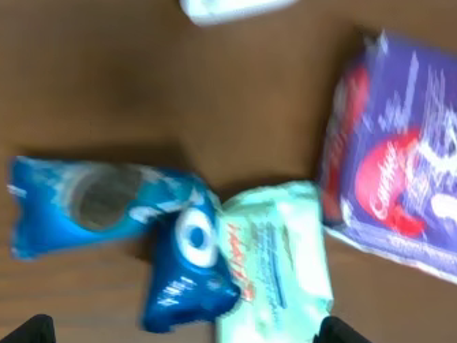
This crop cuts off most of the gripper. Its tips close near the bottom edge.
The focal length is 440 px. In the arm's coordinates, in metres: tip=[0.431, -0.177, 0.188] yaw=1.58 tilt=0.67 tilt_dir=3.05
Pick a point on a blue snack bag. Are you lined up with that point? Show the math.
Blue snack bag: at (89, 202)
Spot straight below the gripper: (156, 304)
Gap right in the picture ~ -0.039 m
Gap up in the picture ~ 0.055 m
Picture right, in the arm's axes = (cos(yaw), sin(yaw)) = (cos(1.58), sin(1.58)) = (-0.009, 1.000)
Picture up, in the arm's axes = (-sin(yaw), cos(yaw)) = (-1.000, -0.009)
Move = gap right * picture right + gap up * picture up = -0.039 * (-0.009, 1.000) + 0.055 * (-1.000, -0.009) = (-0.055, -0.039) m
Target = tip + move = (0.431, -0.177) + (-0.055, -0.039) = (0.376, -0.216) m
Length of the move = sqrt((-0.055)**2 + (-0.039)**2) = 0.067 m
Lined up (within 0.02 m)? 0.067 >= 0.02, so no
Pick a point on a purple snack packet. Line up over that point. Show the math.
Purple snack packet: at (438, 144)
Spot straight below the gripper: (156, 304)
Gap right in the picture ~ 0.155 m
Gap up in the picture ~ 0.088 m
Picture right, in the arm's axes = (cos(yaw), sin(yaw)) = (cos(1.58), sin(1.58)) = (-0.009, 1.000)
Picture up, in the arm's axes = (-sin(yaw), cos(yaw)) = (-1.000, -0.009)
Move = gap right * picture right + gap up * picture up = 0.155 * (-0.009, 1.000) + 0.088 * (-1.000, -0.009) = (-0.089, 0.154) m
Target = tip + move = (0.431, -0.177) + (-0.089, 0.154) = (0.342, -0.023) m
Length of the move = sqrt((-0.089)**2 + 0.154**2) = 0.178 m
Already lined up (within 0.02 m)? 0.178 >= 0.02, so no
